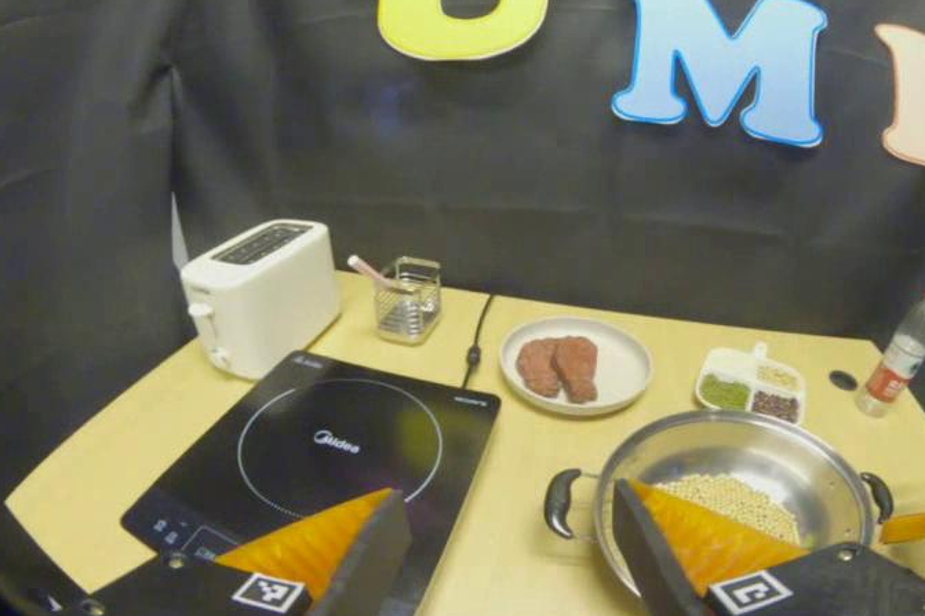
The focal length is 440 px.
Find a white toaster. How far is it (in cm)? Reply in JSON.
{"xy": [258, 284], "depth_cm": 48.3}
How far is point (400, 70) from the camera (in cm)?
65.7
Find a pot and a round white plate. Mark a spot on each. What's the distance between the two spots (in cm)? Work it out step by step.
Pot: at (706, 443), depth ≈ 42.4 cm
Round white plate: at (626, 363), depth ≈ 61.7 cm
Gap across the image ≈ 8.2 cm
Depth gap = 61.7 - 42.4 = 19.3 cm
Distance = √(gap across the image² + depth gap²) = √(8.2² + 19.3²) = 21.0 cm
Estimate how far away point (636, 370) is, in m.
0.598
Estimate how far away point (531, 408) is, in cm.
53.3
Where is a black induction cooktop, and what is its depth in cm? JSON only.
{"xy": [338, 432], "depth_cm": 40.6}
